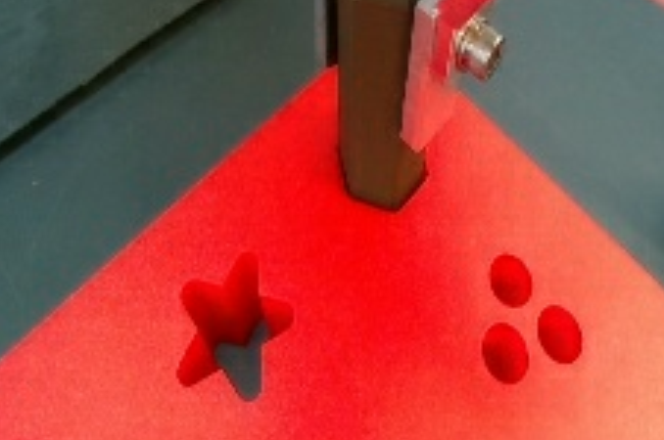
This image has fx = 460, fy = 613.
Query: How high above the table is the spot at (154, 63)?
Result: Its height is 0.0 centimetres.
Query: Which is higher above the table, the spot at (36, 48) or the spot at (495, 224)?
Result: The spot at (495, 224) is higher.
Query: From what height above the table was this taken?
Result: The camera is at 19.5 centimetres.
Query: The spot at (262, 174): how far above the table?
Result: It's 4.8 centimetres up.
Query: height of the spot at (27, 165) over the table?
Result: It's 0.0 centimetres up.
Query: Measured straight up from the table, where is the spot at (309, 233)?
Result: It's 4.8 centimetres up.
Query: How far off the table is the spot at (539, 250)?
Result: Its height is 5.0 centimetres.
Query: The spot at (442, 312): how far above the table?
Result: It's 5.0 centimetres up.
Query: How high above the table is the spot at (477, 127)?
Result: It's 5.0 centimetres up.
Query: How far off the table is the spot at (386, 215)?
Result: It's 5.0 centimetres up.
